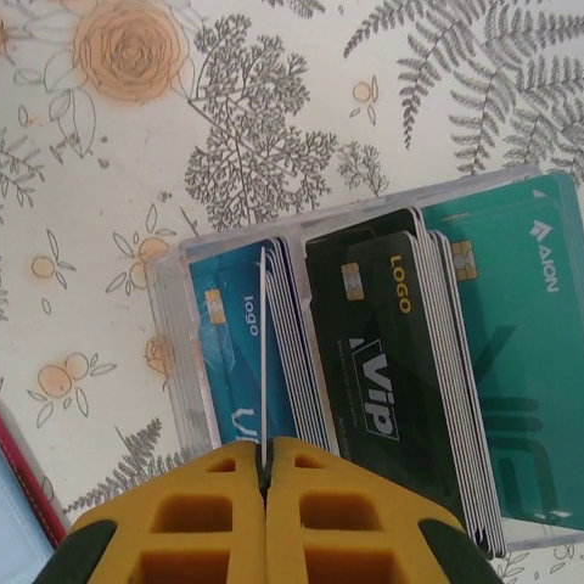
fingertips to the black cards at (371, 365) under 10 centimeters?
yes

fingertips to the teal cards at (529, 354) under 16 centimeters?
yes

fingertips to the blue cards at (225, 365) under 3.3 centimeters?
no

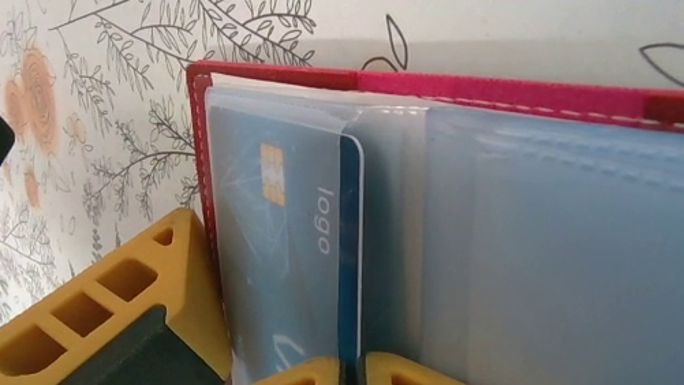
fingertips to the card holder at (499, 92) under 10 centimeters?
yes

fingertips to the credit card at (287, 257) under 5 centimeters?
yes

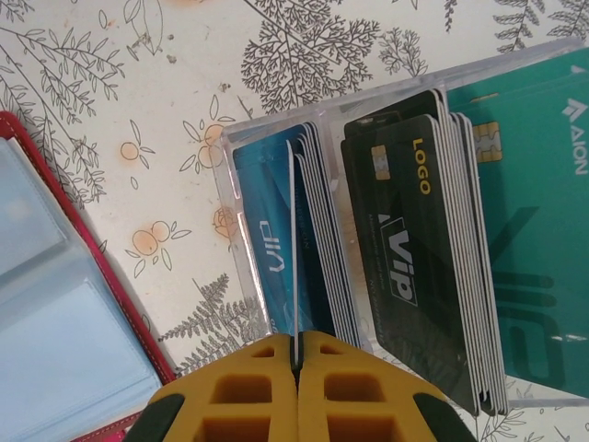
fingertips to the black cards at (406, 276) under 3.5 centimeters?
no

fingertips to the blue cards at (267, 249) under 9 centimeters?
yes

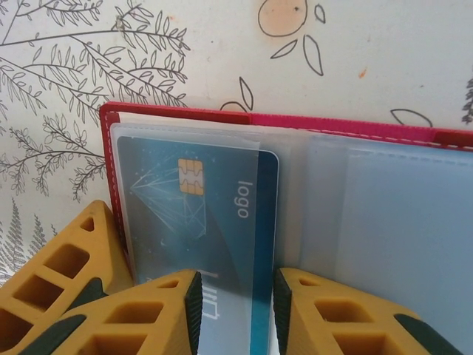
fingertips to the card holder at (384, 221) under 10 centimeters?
yes

